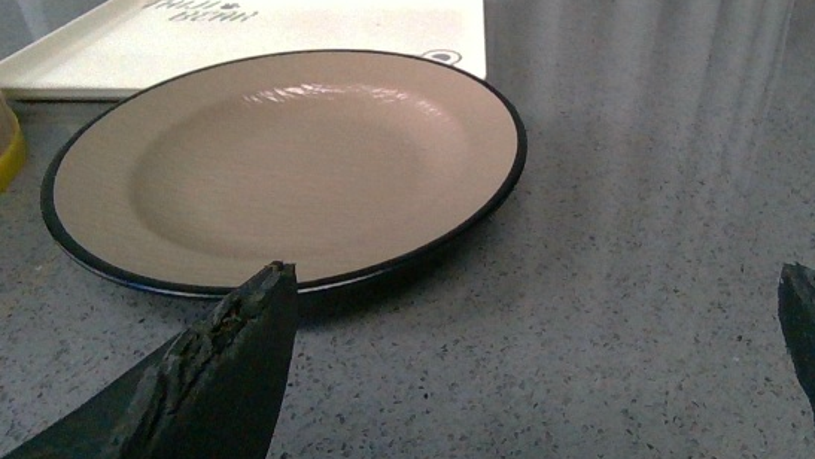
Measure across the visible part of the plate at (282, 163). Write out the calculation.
Actual span ≈ 21.2 cm
Edges: (42, 188), (524, 158)
Apparent span = √((524 − 42)² + (188 − 158)²) = 483 px
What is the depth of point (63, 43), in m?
0.52
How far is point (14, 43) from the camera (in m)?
0.55
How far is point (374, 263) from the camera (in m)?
0.22
